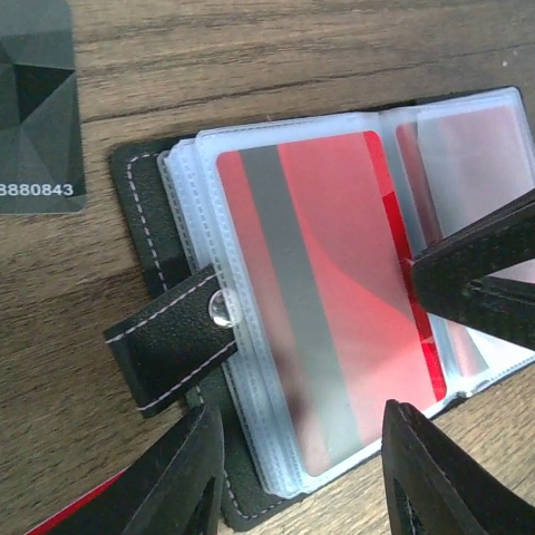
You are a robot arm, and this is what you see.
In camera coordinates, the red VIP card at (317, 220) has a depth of 0.118 m.
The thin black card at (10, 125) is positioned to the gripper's left.
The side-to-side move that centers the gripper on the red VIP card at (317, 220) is 0.004 m to the right.
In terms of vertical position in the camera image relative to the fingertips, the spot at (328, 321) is further up.
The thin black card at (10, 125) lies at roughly 0.100 m from the camera.
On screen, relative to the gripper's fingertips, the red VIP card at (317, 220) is higher.
